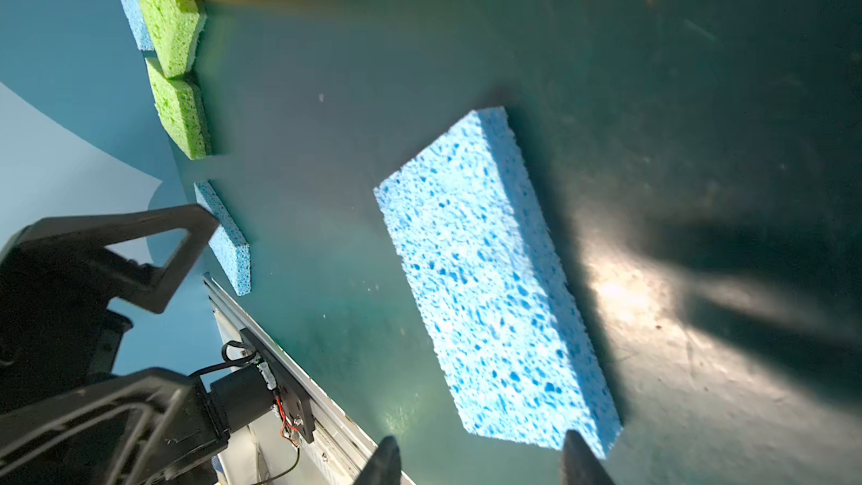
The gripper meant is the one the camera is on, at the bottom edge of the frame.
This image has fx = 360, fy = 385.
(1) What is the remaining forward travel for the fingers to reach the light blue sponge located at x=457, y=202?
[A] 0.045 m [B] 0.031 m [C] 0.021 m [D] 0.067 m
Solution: D
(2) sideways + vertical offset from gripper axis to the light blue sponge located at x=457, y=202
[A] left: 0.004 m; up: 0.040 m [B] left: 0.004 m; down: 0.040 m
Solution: A
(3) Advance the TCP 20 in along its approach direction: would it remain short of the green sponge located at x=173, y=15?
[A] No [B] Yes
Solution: A
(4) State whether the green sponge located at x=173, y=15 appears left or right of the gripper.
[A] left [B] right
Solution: A
